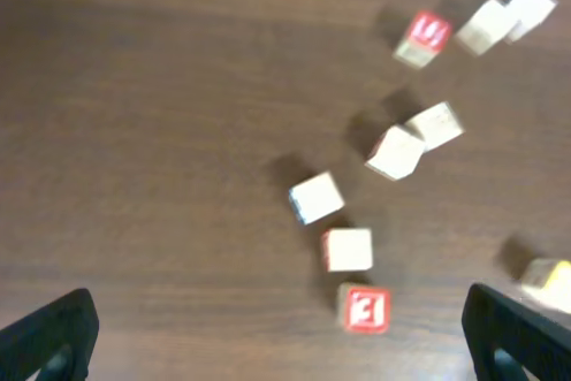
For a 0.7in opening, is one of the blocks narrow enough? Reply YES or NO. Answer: NO
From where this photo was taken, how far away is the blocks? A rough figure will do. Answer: about 11in
